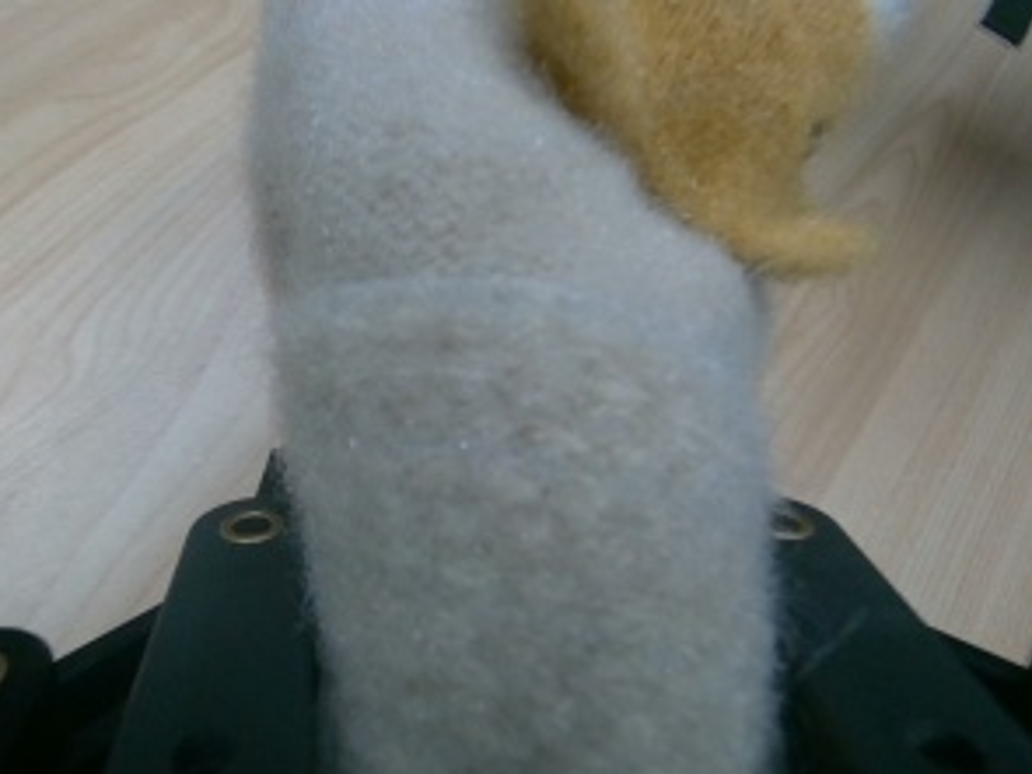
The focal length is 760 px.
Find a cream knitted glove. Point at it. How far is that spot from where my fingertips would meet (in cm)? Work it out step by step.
Where the fingertips would meet: at (488, 434), depth ~ 11.2 cm
Cream knitted glove: at (519, 327), depth ~ 6.3 cm
Ahead = object depth - fingertip depth = 6.3 - 11.2 = -4.9 cm
Right of the fingertips ~ -0.2 cm
Down from the fingertips ~ -1.0 cm
Distance = sqrt(ahead**2 + right**2 + down**2) = sqrt((-4.9)**2 + (-0.2)**2 + (-1.0)**2) = 5.0 cm
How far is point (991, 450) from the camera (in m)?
0.26
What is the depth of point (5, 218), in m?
0.23
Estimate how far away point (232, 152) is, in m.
0.25
